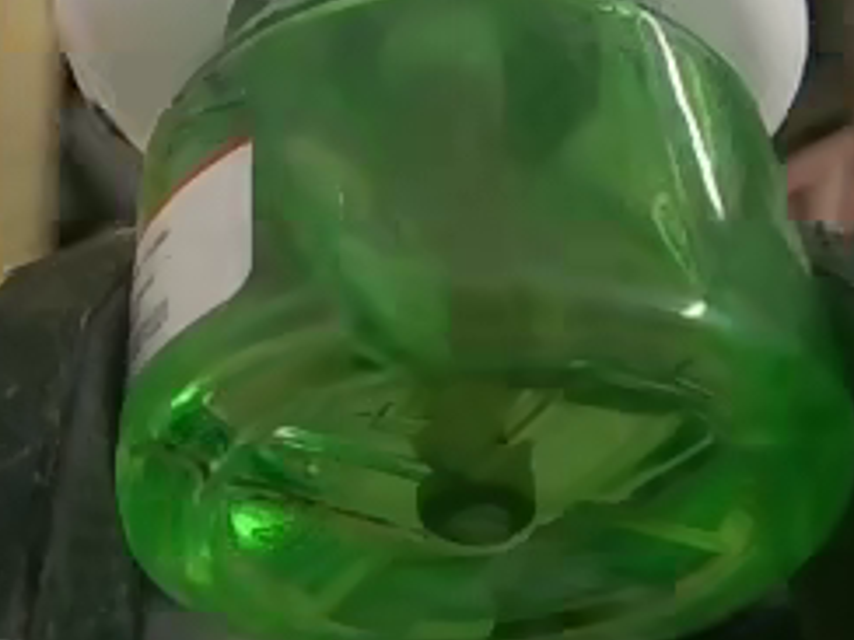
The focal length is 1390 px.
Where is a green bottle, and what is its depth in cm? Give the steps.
Location: (491, 400)
Endpoints: (134, 307), (817, 307)
Size in pixels = 817 - 134 = 683 px
Physical size: about 3.7 cm
Depth = focal length * physical size / size in pixels = 1390 * 3.7 / 683 = 7.5 cm
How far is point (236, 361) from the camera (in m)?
0.07
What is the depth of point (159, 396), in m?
0.07
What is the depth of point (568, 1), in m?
0.08
